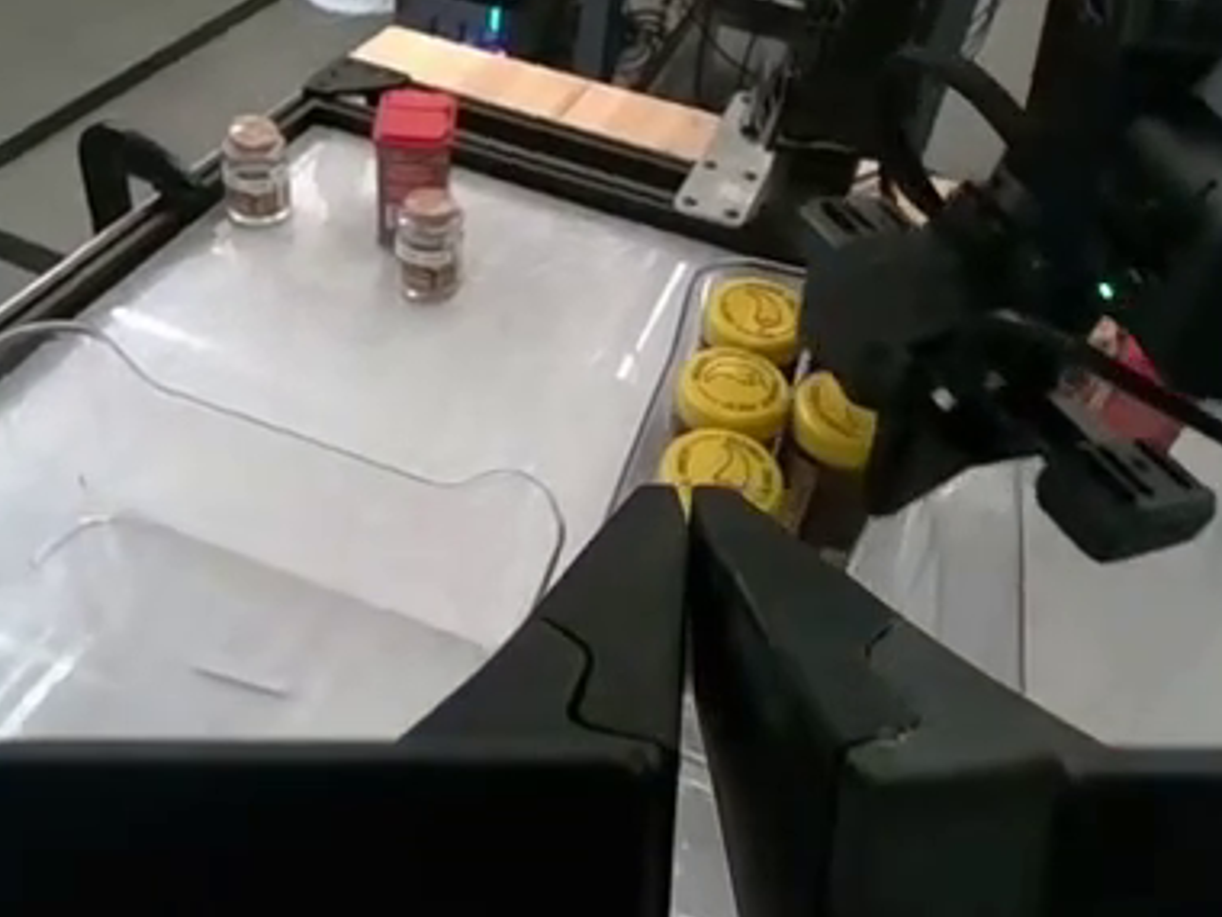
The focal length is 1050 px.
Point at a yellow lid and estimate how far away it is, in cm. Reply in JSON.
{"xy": [728, 390], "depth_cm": 44.0}
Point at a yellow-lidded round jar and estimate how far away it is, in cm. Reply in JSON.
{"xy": [712, 458], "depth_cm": 40.8}
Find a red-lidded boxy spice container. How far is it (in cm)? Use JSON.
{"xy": [419, 111], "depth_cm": 65.2}
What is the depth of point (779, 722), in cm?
7.1
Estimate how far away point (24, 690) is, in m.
0.427
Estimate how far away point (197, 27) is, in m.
2.884
